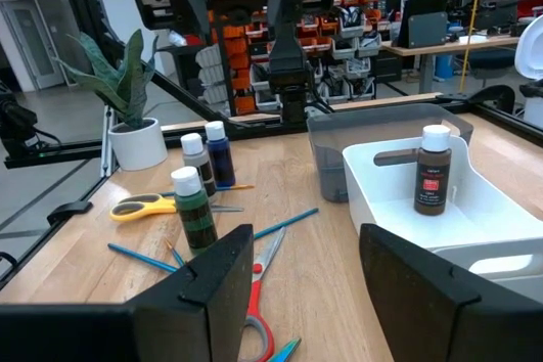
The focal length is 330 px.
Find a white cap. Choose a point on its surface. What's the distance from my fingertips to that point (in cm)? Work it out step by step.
Where the fingertips would meet: at (302, 235), depth ≈ 10.9 cm
White cap: at (437, 132), depth ≈ 34.2 cm
Ahead = object depth − fingertip depth = 34.2 − 10.9 = 23.3 cm
Right of the fingertips ≈ 16.3 cm
Down from the fingertips ≈ -6.7 cm
Straight-line distance = √(ahead² + right² + down²) = √(23.3² + 16.3² + (-6.7)²) = 29.2 cm
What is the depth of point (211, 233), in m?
0.36
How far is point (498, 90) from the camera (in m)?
0.66
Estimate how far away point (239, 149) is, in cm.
65.3
